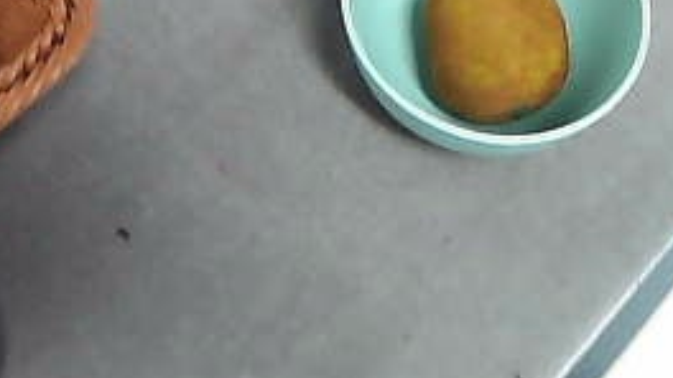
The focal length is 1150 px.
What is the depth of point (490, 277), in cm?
44.4
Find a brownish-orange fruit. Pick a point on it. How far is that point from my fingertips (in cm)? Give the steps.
Where the fingertips would meet: pixel (446, 307), depth: about 12.3 cm
Brownish-orange fruit: pixel (495, 26), depth: about 44.3 cm
Forward = object depth - fingertip depth = 44.3 - 12.3 = 32.0 cm
Right of the fingertips: about 2.1 cm
Down from the fingertips: about -3.1 cm
Total distance = sqrt(forward^2 + right^2 + down^2) = sqrt(32.0^2 + 2.1^2 + (-3.1)^2) = 32.2 cm
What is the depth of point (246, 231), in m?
0.44
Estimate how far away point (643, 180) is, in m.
0.47
